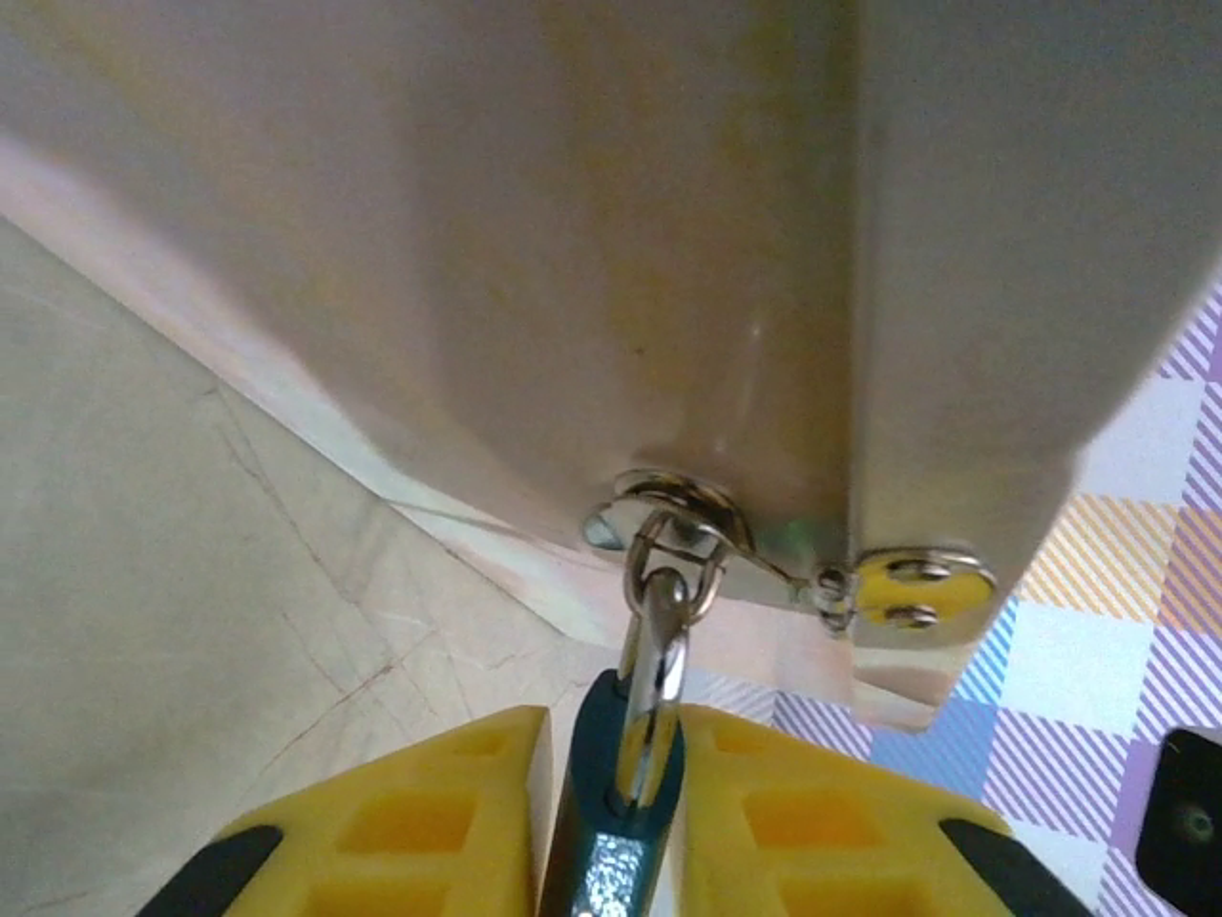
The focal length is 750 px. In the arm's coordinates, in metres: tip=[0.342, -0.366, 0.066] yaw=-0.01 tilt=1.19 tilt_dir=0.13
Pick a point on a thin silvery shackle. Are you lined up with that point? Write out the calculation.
Thin silvery shackle: at (659, 652)
Where the gripper would land, going straight down: (317, 668)
Gap right in the picture ≈ -0.013 m (as if seen from straight overhead; perspective puts the point's pixel right of the landing spot)
Gap up in the picture ≈ 0.023 m
Picture right, in the arm's axes = (cos(yaw), sin(yaw)) = (cos(-0.01), sin(-0.01)) = (1.000, -0.010)
Picture up, in the arm's axes = (-sin(yaw), cos(yaw)) = (0.010, 1.000)
Move = gap right × picture right + gap up × picture up = -0.013 × (1.000, -0.010) + 0.023 × (0.010, 1.000) = (-0.013, 0.023) m
Target = tip + move = (0.342, -0.366) + (-0.013, 0.023) = (0.329, -0.343) m
Length of the move = √((-0.013)² + 0.023²) = 0.026 m
Lined up (within 0.02 m)? 0.026 ≥ 0.02, so no
